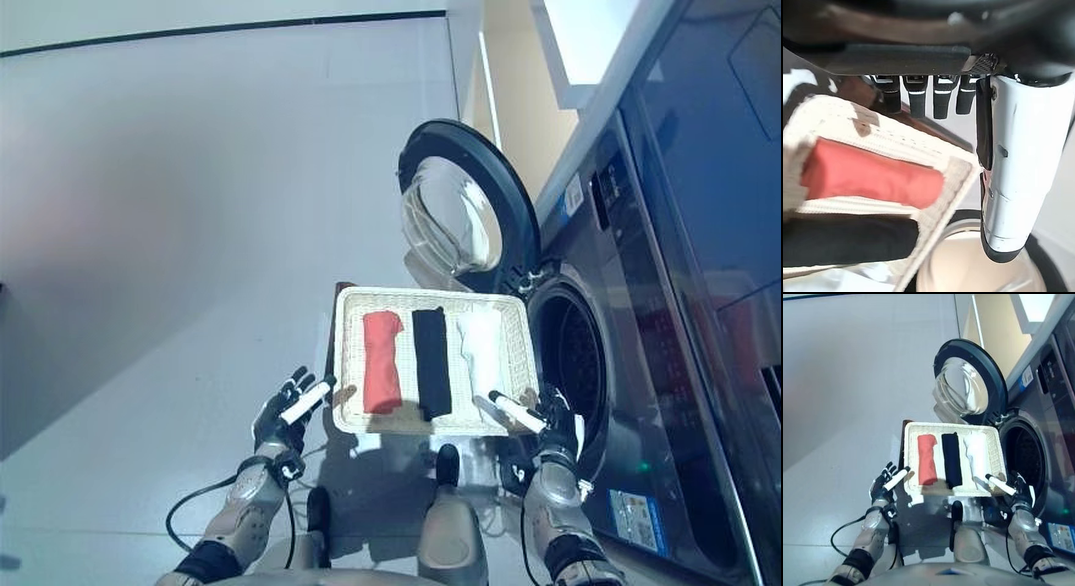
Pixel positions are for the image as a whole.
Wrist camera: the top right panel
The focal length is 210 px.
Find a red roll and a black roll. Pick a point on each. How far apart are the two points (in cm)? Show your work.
Red roll: at (871, 173), depth: about 29.3 cm
Black roll: at (841, 239), depth: about 30.0 cm
Gap in the image plane: about 10.5 cm
Depth gap = 30.0 - 29.3 = 0.7 cm
Distance = sqrt(gap in the image plane^2 + depth gap^2) = sqrt(10.5^2 + 0.7^2) = 10.5 cm
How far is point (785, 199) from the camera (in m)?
0.256
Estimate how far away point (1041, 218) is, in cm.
165.7
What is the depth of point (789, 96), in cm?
51.6
